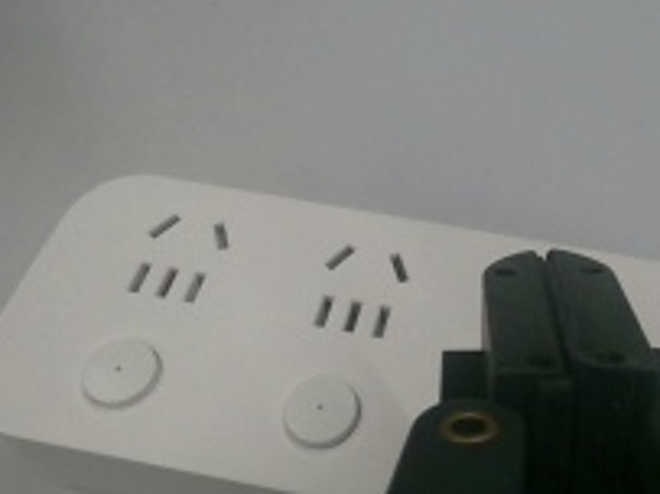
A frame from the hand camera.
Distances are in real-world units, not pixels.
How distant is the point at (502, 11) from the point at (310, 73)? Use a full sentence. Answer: As the crow flies, the point at (310, 73) to the point at (502, 11) is 0.076 meters.
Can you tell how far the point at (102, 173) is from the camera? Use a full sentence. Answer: The point at (102, 173) lies at roughly 0.230 meters from the camera.
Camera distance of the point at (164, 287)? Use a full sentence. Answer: Measured from the camera, the point at (164, 287) is 0.166 meters away.
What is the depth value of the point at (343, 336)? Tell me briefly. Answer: The point at (343, 336) sits 0.152 meters from the camera.
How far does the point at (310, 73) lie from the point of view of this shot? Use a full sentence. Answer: The distance from the camera to the point at (310, 73) is 0.248 meters.
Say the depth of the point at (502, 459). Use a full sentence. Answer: Judging by eye, the point at (502, 459) is 0.064 meters from the camera.
